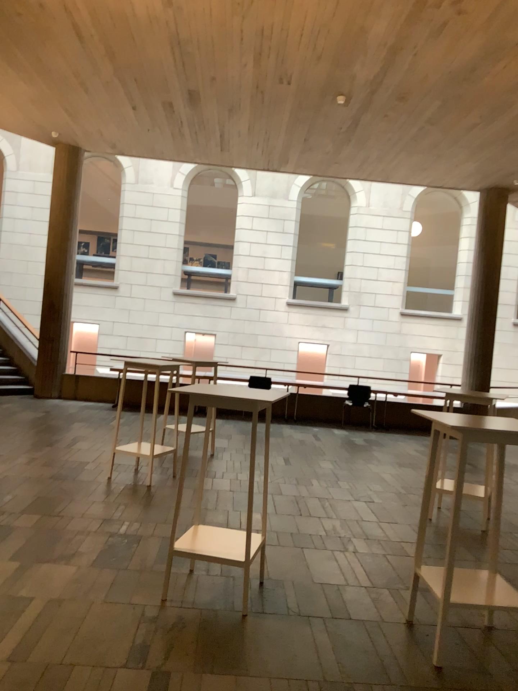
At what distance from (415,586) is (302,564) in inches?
32.4

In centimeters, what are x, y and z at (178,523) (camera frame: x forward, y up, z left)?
(441, -138, 63)

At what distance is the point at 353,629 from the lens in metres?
3.03

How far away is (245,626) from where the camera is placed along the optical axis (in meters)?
2.96

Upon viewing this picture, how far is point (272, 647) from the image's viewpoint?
279 cm

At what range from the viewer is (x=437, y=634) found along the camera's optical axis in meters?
2.69

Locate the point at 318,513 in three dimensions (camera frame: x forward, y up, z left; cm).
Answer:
(493, -145, -50)

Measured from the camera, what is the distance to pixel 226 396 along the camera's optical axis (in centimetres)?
327

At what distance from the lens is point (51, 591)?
3.15 m

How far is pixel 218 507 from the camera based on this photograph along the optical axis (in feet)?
15.9

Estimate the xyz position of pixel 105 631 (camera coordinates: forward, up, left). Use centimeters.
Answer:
(278, -140, 75)

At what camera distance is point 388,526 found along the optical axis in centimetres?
473

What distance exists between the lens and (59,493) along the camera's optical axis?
478cm

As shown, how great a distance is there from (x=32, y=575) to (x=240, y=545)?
122 centimetres
